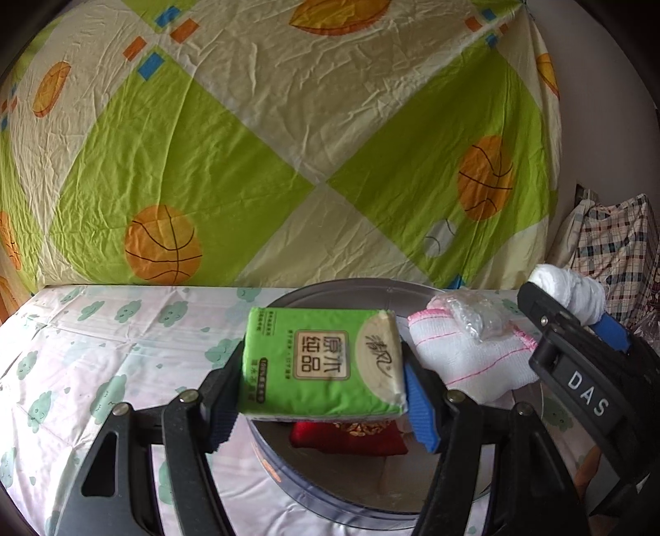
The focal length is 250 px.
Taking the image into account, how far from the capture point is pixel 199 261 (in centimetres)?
36.9

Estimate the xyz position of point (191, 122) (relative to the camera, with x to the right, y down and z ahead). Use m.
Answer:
(-0.177, -0.215, 0.254)

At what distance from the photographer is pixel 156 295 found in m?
0.36

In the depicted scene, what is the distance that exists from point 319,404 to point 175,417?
0.05m

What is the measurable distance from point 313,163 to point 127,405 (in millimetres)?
328

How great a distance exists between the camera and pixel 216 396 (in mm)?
73

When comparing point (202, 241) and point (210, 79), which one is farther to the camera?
point (202, 241)

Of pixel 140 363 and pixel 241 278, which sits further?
pixel 241 278

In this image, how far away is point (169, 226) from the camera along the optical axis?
31.9 cm

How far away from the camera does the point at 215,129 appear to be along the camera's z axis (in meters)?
0.27

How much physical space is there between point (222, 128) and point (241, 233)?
156mm

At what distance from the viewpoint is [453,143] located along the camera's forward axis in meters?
0.33

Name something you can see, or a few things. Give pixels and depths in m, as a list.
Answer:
- green tissue pack (322, 363): 0.095 m
- round tin (330, 291): 0.304 m

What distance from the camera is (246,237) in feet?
1.18

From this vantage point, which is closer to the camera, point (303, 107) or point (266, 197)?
point (303, 107)

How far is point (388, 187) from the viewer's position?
0.36 m

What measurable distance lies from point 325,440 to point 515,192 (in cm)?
50.7

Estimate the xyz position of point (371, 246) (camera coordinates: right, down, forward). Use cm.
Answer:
(8.0, -5.8, 40.4)
